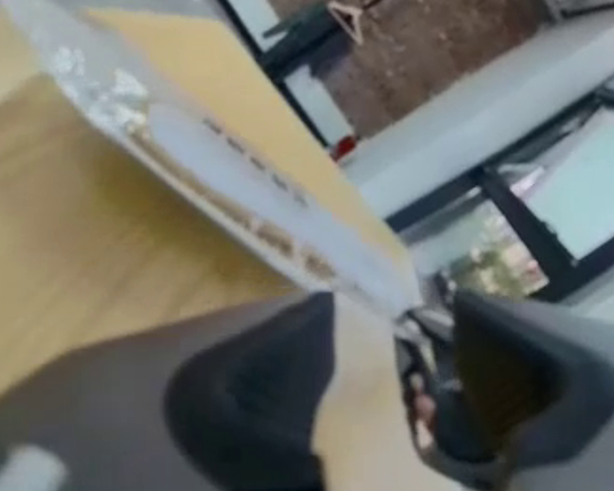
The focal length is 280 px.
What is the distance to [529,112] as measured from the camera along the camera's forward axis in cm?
104.1

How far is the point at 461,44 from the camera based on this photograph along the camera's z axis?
67.35 inches

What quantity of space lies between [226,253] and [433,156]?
1.362 m

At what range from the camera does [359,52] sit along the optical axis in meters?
1.992

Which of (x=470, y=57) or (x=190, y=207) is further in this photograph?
(x=470, y=57)

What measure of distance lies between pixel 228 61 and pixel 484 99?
1487 mm

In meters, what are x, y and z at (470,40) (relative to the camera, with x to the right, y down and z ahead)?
(1.303, -1.665, 1.667)

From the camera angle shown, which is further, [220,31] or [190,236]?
[220,31]

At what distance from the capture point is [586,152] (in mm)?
891

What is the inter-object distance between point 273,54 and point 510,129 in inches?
72.08

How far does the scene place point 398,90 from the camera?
6.832 ft

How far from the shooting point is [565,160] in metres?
0.984

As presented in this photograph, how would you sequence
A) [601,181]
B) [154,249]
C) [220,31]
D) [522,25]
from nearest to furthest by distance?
[154,249]
[220,31]
[601,181]
[522,25]

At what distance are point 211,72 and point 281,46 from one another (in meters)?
2.033

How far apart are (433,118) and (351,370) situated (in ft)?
5.872

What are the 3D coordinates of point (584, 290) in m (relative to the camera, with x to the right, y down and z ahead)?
(0.682, 0.177, 0.537)

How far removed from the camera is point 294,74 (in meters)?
2.217

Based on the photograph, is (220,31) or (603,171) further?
(603,171)

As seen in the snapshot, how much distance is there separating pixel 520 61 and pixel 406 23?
1025 millimetres

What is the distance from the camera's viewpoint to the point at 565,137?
3.347 feet

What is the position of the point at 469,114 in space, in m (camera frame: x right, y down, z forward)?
(0.824, -0.652, 1.197)

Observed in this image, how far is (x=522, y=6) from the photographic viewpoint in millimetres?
1346

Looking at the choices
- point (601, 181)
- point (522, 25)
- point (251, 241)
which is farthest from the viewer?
point (522, 25)
